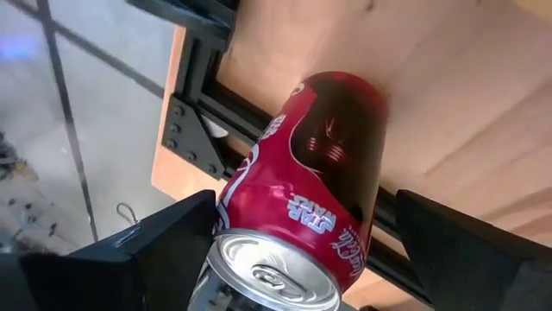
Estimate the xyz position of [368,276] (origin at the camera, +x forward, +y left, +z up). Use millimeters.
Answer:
(275, -89, -117)

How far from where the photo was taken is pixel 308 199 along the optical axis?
0.094 metres

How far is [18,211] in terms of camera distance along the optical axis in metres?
3.161

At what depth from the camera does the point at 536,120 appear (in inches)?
5.74

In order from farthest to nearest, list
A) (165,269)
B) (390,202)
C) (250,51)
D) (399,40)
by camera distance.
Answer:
(390,202), (250,51), (399,40), (165,269)

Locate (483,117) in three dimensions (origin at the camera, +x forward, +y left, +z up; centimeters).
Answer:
(15.4, -11.4, 2.3)

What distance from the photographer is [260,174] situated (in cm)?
10.1

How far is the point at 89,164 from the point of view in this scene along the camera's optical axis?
1822mm

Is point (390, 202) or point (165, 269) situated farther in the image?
point (390, 202)

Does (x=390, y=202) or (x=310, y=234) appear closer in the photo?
(x=310, y=234)

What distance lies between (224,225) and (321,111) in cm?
6.5

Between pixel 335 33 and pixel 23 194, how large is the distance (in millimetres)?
3628

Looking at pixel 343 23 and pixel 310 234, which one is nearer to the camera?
pixel 310 234

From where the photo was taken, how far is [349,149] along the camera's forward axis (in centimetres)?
11.6

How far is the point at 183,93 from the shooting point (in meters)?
0.197

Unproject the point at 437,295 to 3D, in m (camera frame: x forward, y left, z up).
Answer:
(0.084, -0.048, -0.042)

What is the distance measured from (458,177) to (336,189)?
12.9 centimetres

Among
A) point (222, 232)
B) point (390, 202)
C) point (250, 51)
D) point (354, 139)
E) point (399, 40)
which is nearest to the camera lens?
point (222, 232)

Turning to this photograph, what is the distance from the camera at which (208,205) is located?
97mm

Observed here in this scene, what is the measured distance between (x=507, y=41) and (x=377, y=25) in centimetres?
5.9

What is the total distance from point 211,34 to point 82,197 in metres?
2.623

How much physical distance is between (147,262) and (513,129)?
0.187 meters

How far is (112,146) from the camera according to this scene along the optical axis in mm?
1567
